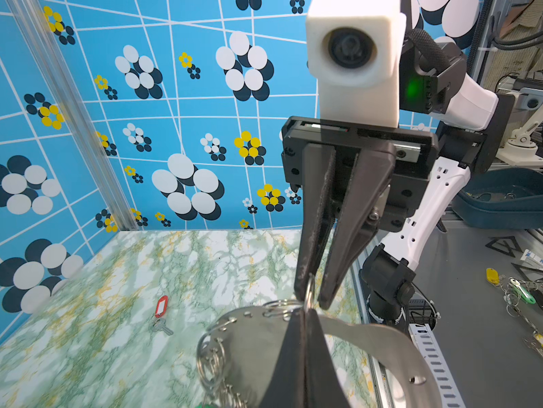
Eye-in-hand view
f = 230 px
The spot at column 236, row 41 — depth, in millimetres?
522 millimetres.
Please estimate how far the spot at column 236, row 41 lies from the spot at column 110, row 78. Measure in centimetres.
33.3 centimetres.
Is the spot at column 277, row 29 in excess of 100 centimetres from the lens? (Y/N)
N.
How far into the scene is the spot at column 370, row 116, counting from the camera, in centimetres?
13.0 centimetres.
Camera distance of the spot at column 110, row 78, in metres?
0.609 metres.
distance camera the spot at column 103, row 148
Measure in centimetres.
71.2 centimetres.
